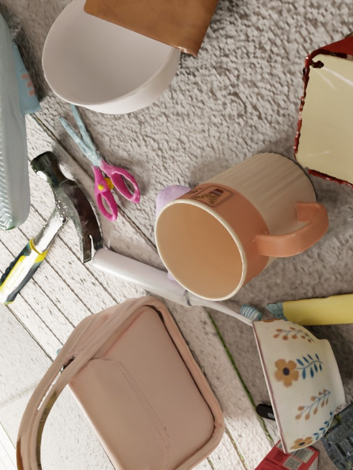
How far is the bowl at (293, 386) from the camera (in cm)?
51.7
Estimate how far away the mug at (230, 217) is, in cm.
45.4
